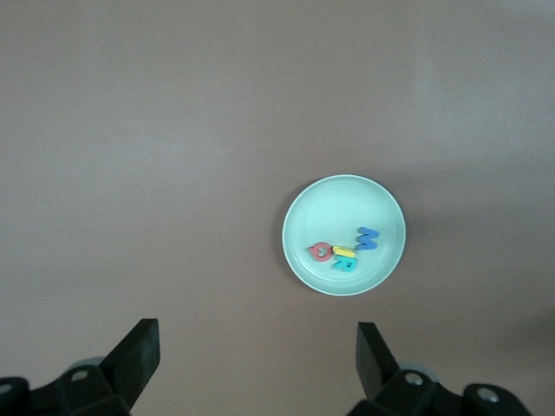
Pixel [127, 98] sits 53.2 centimeters from the camera.
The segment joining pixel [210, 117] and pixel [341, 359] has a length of 47.3 centimeters.
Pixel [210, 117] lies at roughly 53.9 centimeters from the camera.
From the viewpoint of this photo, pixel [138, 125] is 53.8 centimeters away.
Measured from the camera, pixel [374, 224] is 55.9 centimeters away.
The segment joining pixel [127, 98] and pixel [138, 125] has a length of 4.5 centimeters.
